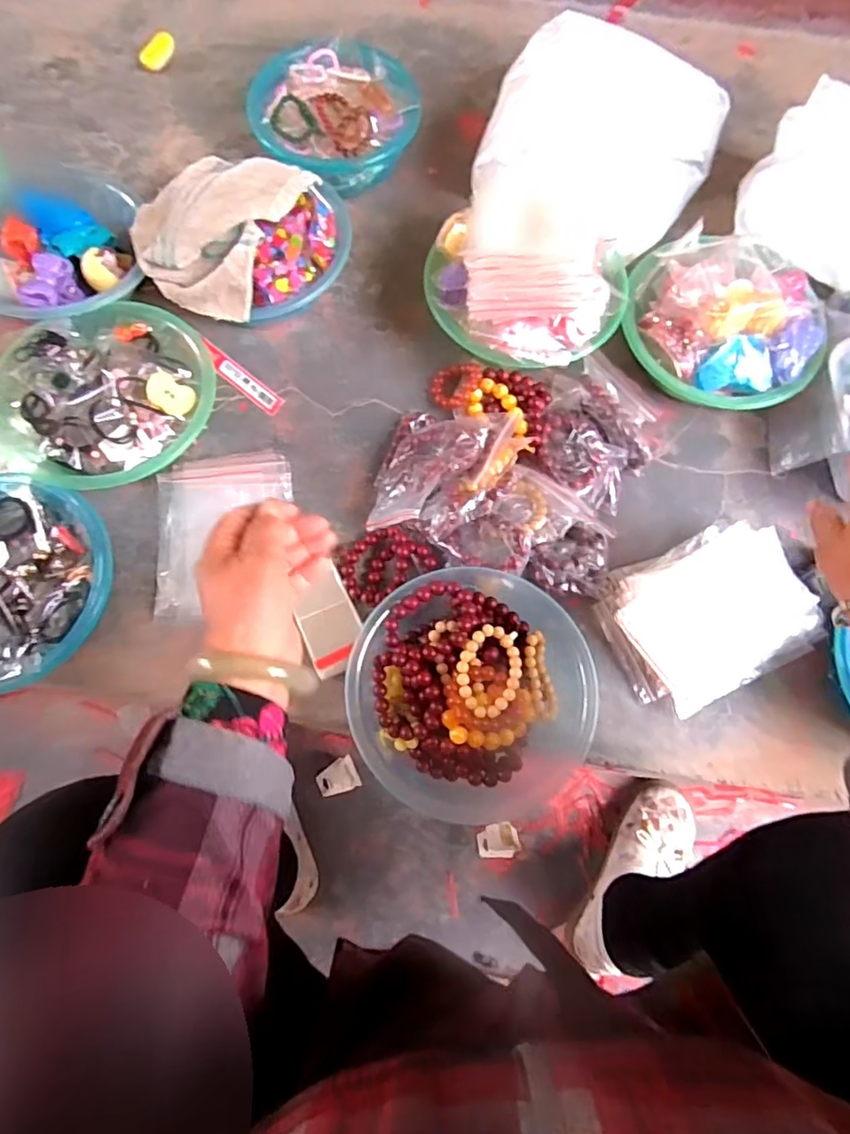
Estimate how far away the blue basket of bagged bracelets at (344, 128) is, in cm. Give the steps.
Edges: (258, 71), (404, 153)
True size ≈ 23.2 cm
Size in pixels = √((404 − 258)² + (153 − 71)²) = 167 px
Focal length ≈ 570 px
Distance from the camera = focal length × true size / size in pixels = 570 × 23.2 / 167 = 79.2 cm
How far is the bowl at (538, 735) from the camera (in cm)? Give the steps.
Edges: (467, 566), (468, 826)
True size ≈ 25.9 cm
Size in pixels = √((468 − 467)² + (826 − 566)²) = 260 px
Distance from the camera = focal length × true size / size in pixels = 570 × 25.9 / 260 = 56.8 cm
